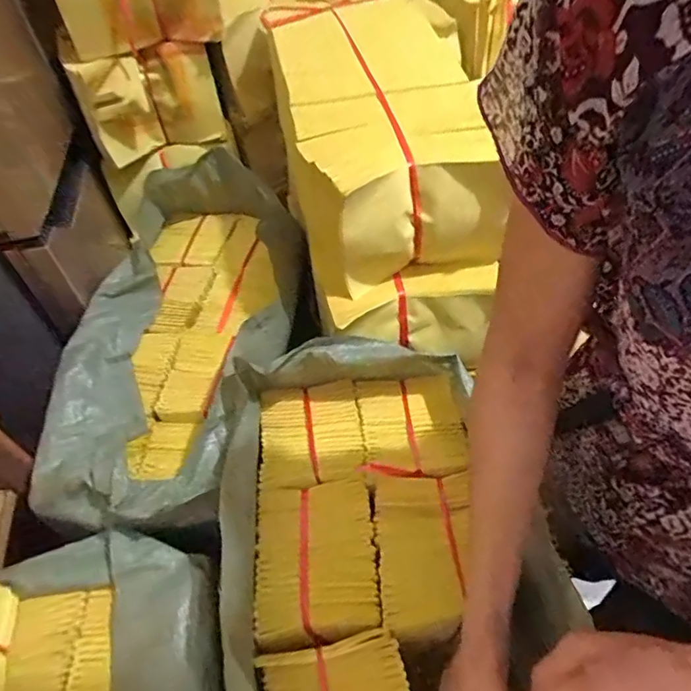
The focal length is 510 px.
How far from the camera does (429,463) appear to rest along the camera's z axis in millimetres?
561

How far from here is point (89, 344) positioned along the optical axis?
0.695 metres

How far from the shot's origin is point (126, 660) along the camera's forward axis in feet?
1.462

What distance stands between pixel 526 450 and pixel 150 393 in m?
0.483

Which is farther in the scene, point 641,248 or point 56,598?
point 56,598

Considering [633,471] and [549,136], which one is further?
[633,471]

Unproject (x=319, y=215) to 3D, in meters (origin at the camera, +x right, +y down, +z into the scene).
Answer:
(-0.042, -0.211, 0.836)

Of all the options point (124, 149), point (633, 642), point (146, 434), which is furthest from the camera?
point (124, 149)

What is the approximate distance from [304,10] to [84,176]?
0.450m

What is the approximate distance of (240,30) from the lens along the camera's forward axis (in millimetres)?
880

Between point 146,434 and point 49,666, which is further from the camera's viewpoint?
point 146,434

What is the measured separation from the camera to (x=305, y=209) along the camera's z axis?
2.704ft

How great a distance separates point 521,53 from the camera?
0.804 feet

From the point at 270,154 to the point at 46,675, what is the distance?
931 mm

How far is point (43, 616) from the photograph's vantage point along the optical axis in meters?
0.491

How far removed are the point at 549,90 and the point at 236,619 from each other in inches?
17.26

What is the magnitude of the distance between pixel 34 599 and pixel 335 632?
29.4 cm

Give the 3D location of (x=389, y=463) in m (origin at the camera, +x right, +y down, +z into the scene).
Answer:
(0.048, 0.130, 0.566)

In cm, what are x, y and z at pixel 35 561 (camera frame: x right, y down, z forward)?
(-31.0, 21.7, 51.5)

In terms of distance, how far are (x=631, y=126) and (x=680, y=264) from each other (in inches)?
2.56

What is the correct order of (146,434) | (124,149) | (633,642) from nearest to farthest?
(633,642) < (146,434) < (124,149)

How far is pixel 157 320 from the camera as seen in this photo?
74.9 centimetres

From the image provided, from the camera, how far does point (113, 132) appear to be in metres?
0.863
